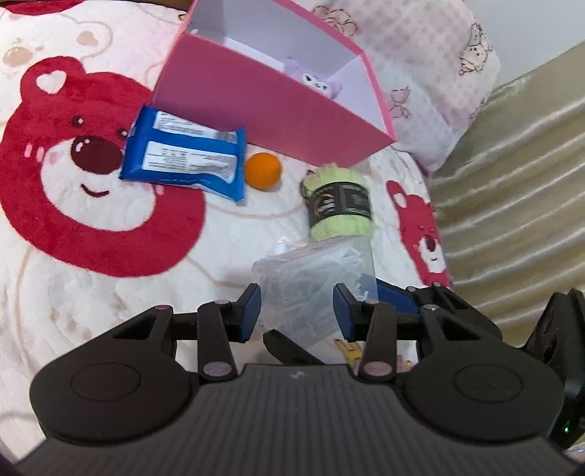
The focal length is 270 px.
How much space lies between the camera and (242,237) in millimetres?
247

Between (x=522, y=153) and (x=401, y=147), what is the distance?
49.3 cm

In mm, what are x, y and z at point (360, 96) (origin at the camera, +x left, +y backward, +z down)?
(-92, -358, -197)

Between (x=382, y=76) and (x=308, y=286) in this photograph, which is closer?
(x=308, y=286)

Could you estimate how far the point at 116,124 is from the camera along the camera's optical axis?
19.3 centimetres

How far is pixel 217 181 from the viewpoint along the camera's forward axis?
9.43 inches

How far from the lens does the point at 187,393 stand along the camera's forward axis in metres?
0.050

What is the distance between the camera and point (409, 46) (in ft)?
1.184

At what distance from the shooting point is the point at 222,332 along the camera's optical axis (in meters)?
0.079

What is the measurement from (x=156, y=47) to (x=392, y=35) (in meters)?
0.357

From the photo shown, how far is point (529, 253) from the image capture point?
55.5 centimetres

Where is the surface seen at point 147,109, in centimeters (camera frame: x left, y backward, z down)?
(13.6, -20.5, -11.2)

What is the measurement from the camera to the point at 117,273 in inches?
6.59

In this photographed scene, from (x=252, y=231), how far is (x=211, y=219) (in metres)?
0.040

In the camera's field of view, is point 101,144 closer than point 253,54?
Yes

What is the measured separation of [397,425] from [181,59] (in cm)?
24.3

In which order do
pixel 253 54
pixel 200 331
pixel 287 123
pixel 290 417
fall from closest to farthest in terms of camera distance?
pixel 290 417 → pixel 200 331 → pixel 287 123 → pixel 253 54

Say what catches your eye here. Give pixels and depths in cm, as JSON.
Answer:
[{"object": "purple plush toy", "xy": [313, 78], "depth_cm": 35.8}, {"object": "beige ribbed cover", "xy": [512, 183], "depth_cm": 63.1}, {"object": "open pink box", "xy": [274, 110], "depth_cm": 24.6}, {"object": "orange ball", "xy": [262, 170], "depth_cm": 26.1}, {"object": "green yarn skein", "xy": [340, 204], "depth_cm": 27.1}, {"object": "blue wipes pack", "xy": [182, 156], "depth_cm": 21.5}]
